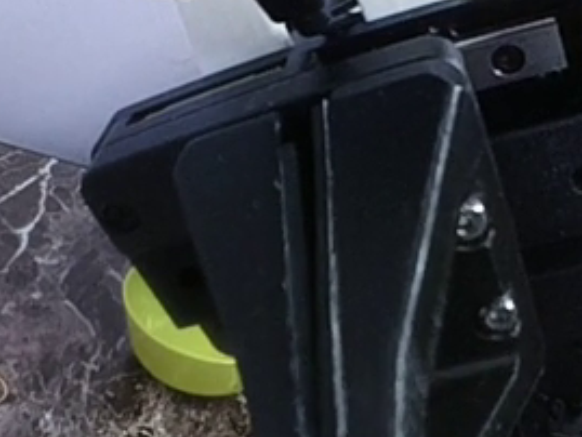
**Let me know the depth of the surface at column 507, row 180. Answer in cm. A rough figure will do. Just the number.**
13

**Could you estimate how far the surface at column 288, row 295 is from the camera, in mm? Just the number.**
97

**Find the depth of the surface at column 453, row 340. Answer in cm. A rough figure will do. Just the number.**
12

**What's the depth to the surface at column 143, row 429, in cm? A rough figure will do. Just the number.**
42

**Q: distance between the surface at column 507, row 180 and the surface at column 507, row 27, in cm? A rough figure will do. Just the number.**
3

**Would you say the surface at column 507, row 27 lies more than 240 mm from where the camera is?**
No.

